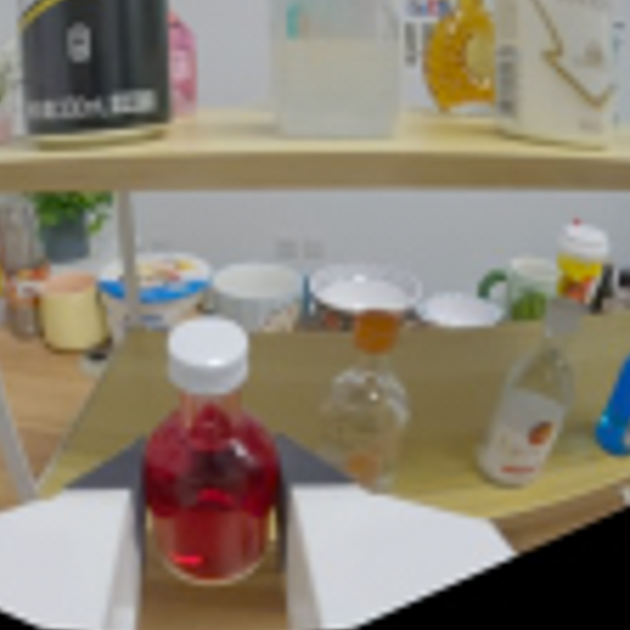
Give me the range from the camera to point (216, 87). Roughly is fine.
173cm.
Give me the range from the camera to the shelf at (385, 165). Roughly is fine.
13cm.
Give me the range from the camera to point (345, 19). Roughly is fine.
13cm.
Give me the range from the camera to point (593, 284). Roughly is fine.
67cm.
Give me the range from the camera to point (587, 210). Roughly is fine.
213cm.
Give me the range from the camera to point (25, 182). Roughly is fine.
13cm.
